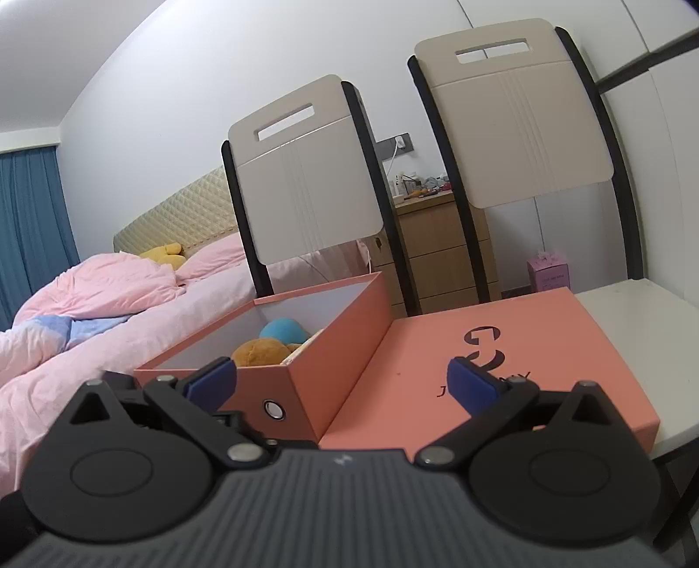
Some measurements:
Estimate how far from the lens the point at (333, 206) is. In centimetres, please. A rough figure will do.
61 centimeters
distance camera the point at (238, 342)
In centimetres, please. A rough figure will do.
63 centimeters
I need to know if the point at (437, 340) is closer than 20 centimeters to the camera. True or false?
False
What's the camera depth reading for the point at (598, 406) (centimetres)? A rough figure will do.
6 centimeters
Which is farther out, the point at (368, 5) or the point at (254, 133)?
The point at (368, 5)
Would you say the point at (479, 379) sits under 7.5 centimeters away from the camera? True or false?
False
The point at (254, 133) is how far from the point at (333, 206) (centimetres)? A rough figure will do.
25 centimeters
